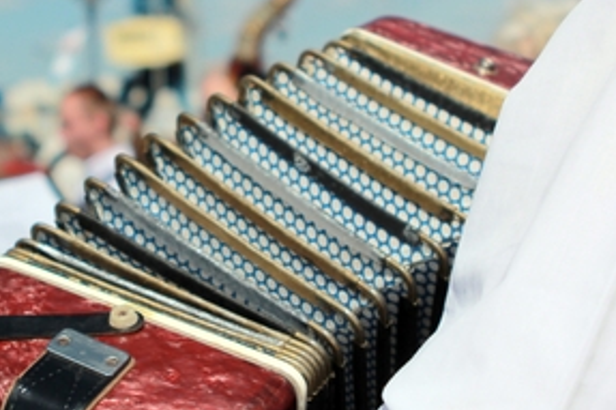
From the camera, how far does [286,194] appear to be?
1.29 m

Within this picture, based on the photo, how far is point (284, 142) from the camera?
1344mm

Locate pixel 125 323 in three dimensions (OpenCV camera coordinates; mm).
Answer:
(-174, 112, 1111)

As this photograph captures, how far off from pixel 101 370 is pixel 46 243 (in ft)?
0.96

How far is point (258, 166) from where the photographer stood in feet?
4.36

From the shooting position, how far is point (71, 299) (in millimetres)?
1179

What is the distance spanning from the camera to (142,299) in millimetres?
1183

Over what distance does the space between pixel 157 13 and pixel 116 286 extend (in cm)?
1193

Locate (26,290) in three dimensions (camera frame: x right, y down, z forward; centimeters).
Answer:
(-29, 9, 119)

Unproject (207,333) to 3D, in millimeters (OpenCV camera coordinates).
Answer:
(-98, 124, 1129)

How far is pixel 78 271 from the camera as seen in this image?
123cm

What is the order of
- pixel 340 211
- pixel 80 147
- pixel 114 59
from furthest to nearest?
1. pixel 114 59
2. pixel 80 147
3. pixel 340 211

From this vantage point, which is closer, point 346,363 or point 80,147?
point 346,363

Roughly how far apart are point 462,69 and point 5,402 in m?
0.68

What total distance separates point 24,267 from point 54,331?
14 cm

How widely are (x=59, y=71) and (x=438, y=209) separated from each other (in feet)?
52.6

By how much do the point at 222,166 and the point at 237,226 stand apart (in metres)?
0.09

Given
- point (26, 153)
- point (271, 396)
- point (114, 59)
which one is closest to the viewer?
point (271, 396)

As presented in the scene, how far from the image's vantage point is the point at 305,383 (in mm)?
1092

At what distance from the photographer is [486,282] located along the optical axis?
766mm

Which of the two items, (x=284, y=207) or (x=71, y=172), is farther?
(x=71, y=172)

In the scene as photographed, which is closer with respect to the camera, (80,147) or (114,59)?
(80,147)

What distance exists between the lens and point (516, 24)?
3684 millimetres
